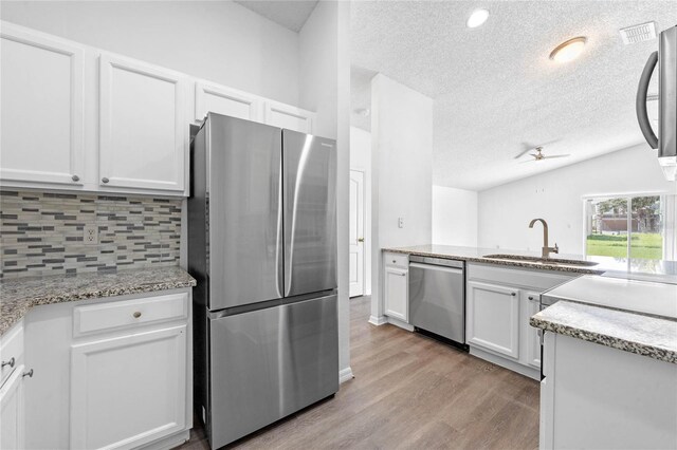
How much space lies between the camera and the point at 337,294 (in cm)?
206

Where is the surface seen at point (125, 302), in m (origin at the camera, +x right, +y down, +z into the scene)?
(-1.00, 0.37, 1.33)

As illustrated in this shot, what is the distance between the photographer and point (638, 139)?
20.7ft

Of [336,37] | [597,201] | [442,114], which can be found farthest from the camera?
[597,201]

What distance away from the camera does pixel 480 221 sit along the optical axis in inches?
363

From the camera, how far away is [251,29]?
235cm

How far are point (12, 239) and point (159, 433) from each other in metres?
1.29

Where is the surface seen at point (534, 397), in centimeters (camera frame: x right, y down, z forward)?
(133, 117, 191)

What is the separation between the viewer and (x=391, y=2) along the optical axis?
233 centimetres

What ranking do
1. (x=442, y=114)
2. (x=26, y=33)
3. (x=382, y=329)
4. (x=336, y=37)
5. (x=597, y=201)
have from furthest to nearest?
(x=597, y=201) → (x=442, y=114) → (x=382, y=329) → (x=336, y=37) → (x=26, y=33)

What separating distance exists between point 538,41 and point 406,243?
251cm

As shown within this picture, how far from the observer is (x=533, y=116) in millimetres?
4418

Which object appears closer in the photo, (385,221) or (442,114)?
(385,221)

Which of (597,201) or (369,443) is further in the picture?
(597,201)

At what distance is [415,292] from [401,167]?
154 centimetres

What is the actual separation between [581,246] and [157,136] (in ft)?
30.6

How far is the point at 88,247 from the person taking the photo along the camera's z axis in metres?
1.69

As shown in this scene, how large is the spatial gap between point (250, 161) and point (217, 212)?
13.1 inches

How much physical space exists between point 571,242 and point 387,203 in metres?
7.00

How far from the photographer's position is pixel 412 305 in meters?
3.00

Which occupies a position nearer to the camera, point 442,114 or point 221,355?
point 221,355

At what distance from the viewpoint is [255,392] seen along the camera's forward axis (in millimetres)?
1549

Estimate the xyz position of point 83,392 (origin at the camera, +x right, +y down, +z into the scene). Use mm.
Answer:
(-1124, 738, 1241)
